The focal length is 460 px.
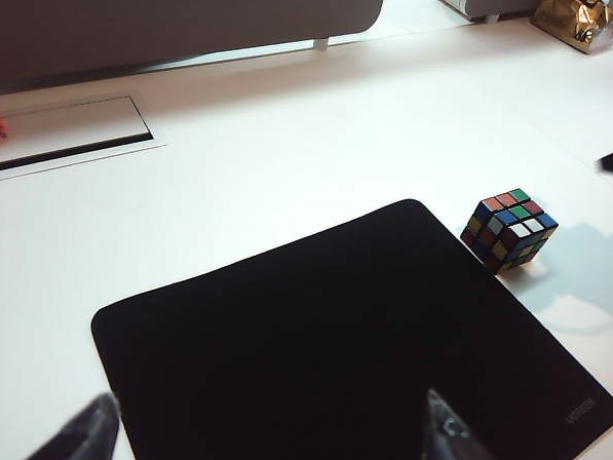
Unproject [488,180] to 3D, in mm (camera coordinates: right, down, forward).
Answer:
(230, -63, 588)

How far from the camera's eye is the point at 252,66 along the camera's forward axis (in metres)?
0.69

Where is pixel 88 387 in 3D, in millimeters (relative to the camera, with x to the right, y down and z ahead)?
(-162, 118, 354)

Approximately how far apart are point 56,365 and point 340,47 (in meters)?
0.62

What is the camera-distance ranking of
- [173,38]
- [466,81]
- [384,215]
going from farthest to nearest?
[466,81]
[173,38]
[384,215]

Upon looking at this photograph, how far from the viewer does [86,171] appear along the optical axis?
500mm

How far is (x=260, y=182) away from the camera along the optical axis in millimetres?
526

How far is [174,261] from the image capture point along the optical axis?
1.439 feet

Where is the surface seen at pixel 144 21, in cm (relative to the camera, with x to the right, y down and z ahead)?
(-19.6, -25.3, 56.7)

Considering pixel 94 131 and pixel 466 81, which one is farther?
pixel 466 81

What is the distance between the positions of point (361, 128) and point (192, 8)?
261mm

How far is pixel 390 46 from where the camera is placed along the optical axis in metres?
0.80

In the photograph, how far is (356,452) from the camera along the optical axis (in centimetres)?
34.6

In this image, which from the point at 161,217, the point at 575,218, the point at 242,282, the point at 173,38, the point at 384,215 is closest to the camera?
the point at 242,282

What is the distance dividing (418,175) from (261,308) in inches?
10.89

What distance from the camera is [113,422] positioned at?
0.10 meters

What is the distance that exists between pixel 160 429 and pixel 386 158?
399mm

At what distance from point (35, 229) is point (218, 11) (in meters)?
0.35

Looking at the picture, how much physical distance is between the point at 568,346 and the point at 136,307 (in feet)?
1.29

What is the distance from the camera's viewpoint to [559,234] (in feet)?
1.77

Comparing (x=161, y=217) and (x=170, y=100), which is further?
(x=170, y=100)

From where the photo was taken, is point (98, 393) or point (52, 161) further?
point (52, 161)

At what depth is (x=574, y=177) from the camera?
24.33 inches
